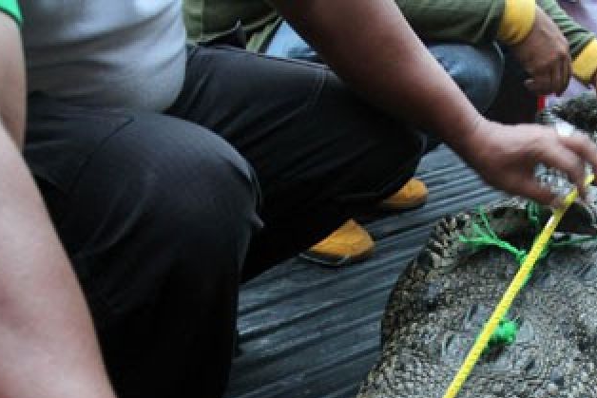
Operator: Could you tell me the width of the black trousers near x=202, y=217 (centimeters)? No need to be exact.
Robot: 43 cm wide.
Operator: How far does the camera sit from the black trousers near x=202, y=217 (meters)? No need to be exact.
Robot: The camera is 1.62 m from the black trousers near x=202, y=217.
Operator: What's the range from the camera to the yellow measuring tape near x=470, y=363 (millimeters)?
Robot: 1850 mm from the camera.
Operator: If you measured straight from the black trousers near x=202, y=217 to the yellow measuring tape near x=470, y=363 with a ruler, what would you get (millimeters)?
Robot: It's about 421 mm.
